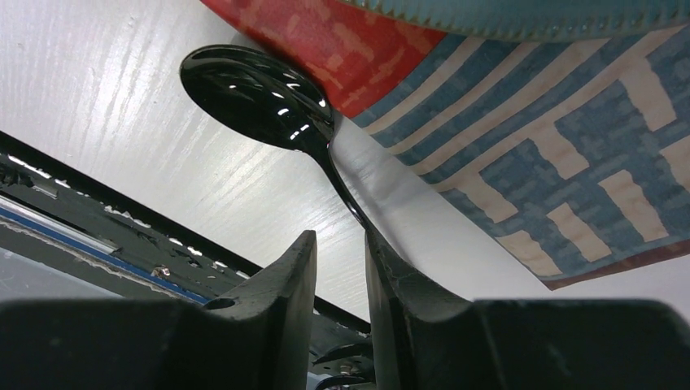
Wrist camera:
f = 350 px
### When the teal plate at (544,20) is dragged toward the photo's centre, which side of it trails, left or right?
right

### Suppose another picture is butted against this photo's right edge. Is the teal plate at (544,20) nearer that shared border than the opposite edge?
yes

